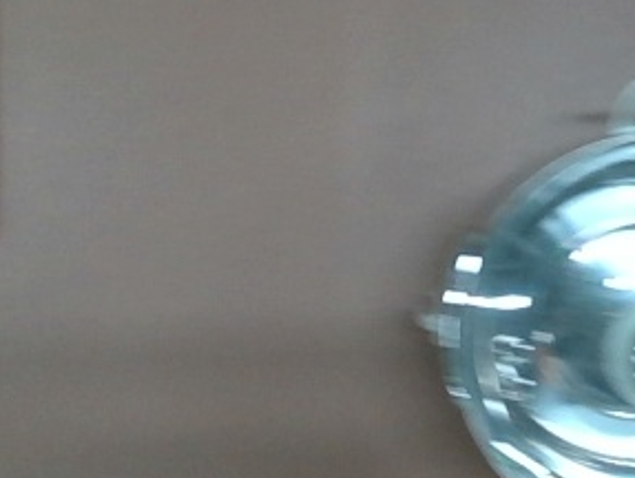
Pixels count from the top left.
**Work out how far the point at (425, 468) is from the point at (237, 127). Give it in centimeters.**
Approximately 28.9 cm.

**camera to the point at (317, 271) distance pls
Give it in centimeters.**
Approximately 63.9 cm.

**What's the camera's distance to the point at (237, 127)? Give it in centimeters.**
Approximately 64.6 cm.

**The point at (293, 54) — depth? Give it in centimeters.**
Approximately 63.6 cm.

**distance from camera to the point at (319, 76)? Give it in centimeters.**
Approximately 63.2 cm.

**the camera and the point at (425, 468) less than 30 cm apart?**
No.

